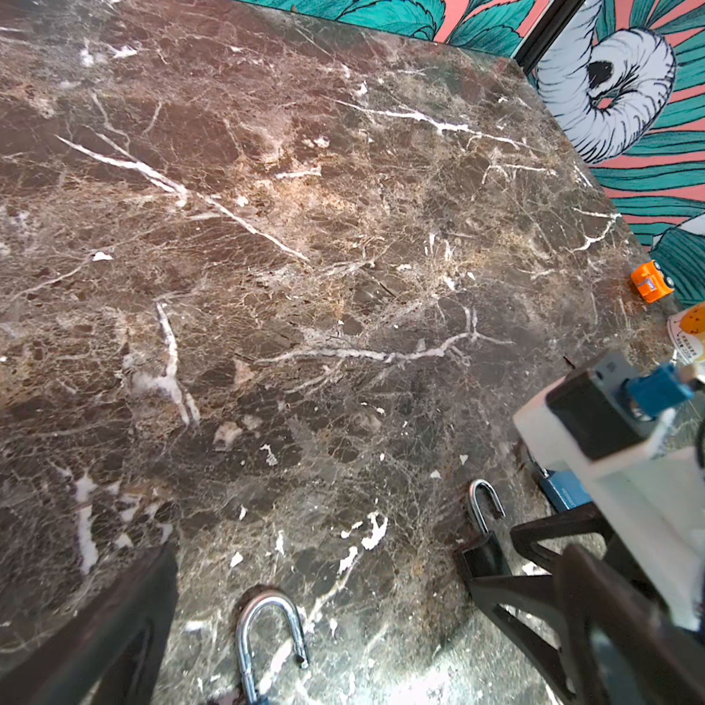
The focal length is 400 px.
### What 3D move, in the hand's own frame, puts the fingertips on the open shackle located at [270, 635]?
Left 1.7 in, down 4.6 in, forward 2.0 in.

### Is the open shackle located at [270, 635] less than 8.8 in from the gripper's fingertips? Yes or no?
Yes.

